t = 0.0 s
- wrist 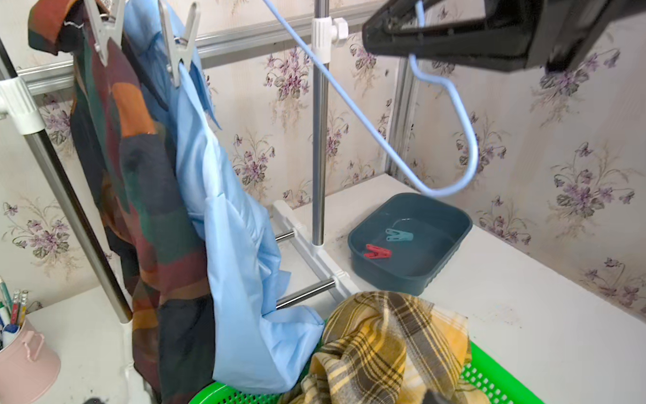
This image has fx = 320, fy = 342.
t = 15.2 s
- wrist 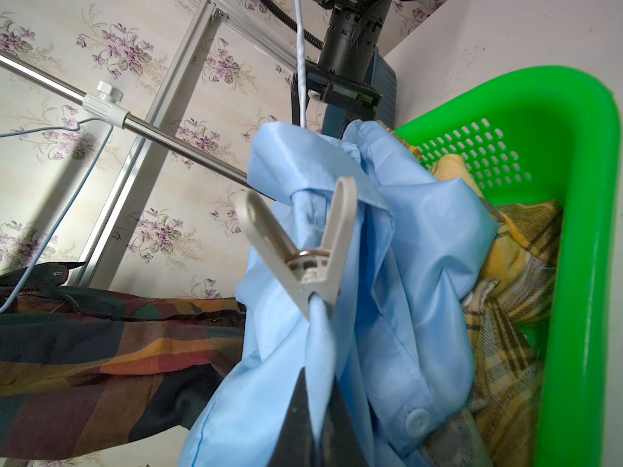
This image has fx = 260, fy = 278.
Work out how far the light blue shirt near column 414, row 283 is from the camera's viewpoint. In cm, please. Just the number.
15.3
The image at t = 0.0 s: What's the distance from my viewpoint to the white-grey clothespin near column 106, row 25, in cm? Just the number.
21.8
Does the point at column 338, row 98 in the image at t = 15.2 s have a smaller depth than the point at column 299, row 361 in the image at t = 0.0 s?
Yes
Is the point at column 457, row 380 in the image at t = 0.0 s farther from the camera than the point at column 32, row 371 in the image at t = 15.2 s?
Yes
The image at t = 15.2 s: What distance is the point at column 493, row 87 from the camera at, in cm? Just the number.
17.0
